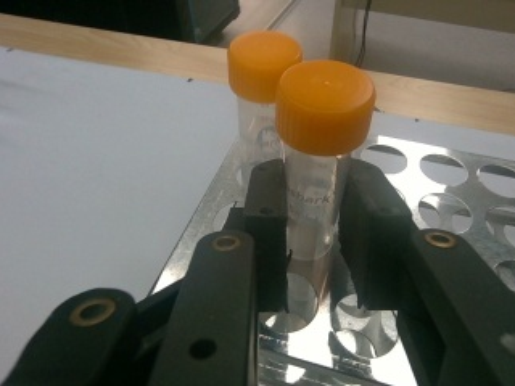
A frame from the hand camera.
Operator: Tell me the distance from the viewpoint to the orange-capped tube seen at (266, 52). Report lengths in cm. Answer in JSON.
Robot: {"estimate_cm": 9.3}
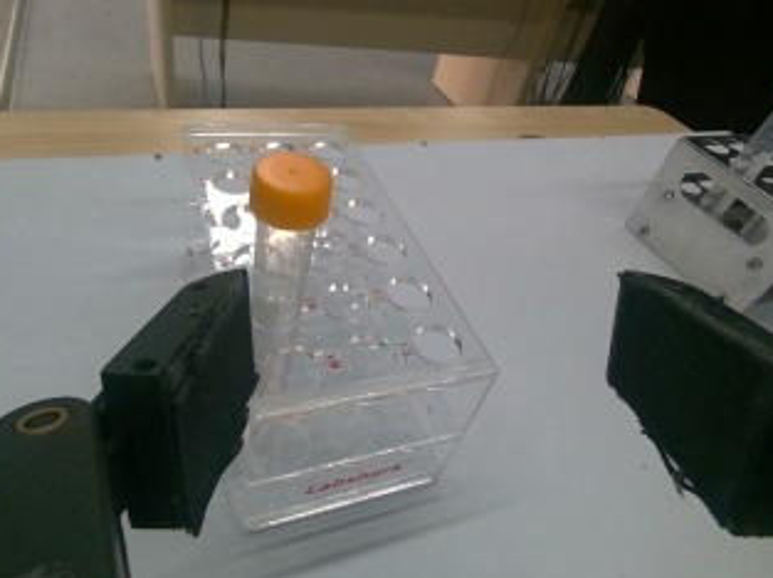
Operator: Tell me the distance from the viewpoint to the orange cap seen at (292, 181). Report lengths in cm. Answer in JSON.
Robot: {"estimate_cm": 13.5}
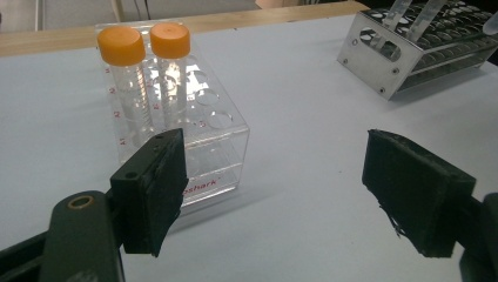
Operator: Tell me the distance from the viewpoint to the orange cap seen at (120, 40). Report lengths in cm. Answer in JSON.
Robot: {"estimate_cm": 12.4}
